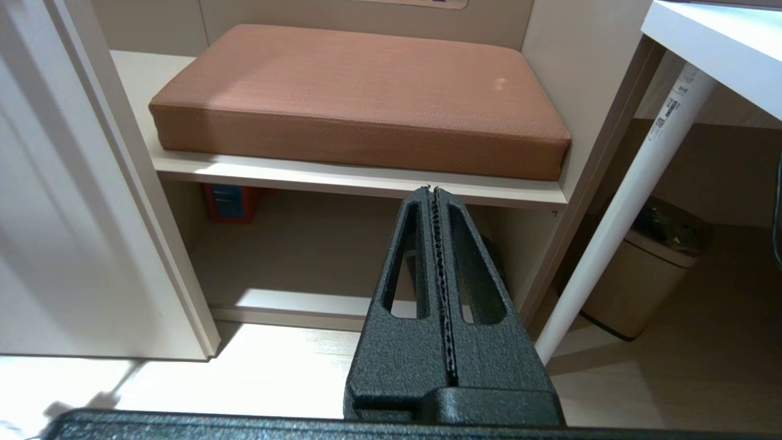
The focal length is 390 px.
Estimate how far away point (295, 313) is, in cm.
89.3
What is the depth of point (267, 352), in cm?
87.2
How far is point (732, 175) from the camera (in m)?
1.188
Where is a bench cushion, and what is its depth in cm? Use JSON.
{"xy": [360, 91], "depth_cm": 69.0}
